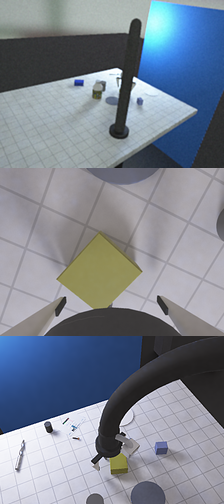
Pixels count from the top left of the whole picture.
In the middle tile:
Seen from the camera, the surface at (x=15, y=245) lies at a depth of 12.9 centimeters.
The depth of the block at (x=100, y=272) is 10.7 centimeters.
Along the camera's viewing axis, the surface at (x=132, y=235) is 13.1 centimeters out.
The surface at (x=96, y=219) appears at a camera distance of 12.7 centimeters.
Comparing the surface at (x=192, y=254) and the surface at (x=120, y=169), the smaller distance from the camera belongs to the surface at (x=120, y=169).
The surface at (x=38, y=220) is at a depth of 12.5 centimeters.
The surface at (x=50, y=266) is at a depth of 13.4 centimeters.
